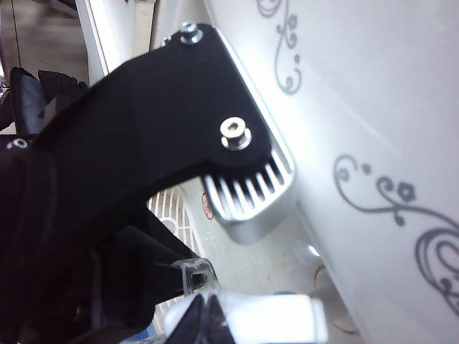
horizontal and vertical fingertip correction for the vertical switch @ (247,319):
right by 1.3 centimetres and down by 0.9 centimetres
